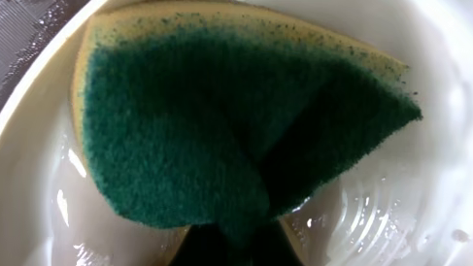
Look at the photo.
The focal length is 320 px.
1. the green scouring sponge how wide
[A] 58 millimetres
[B] 263 millimetres
[C] 159 millimetres
[D] 96 millimetres
A
2. What is the longest measurement of the green scouring sponge?
[A] 91 millimetres
[B] 42 millimetres
[C] 196 millimetres
A
